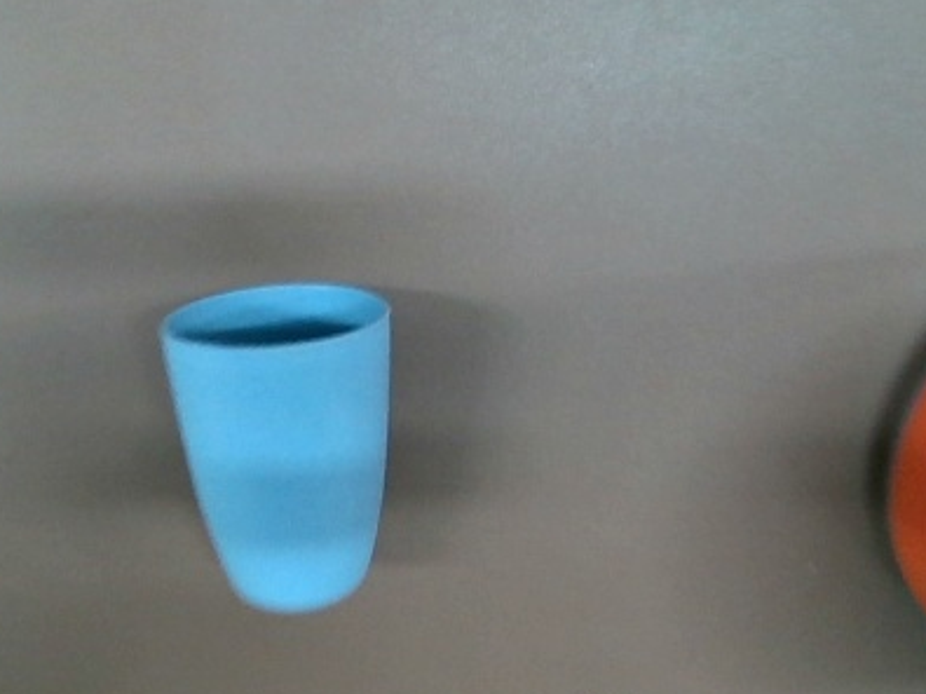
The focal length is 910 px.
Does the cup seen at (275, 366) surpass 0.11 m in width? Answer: no
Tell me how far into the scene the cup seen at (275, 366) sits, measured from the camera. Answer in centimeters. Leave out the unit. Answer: 27.4
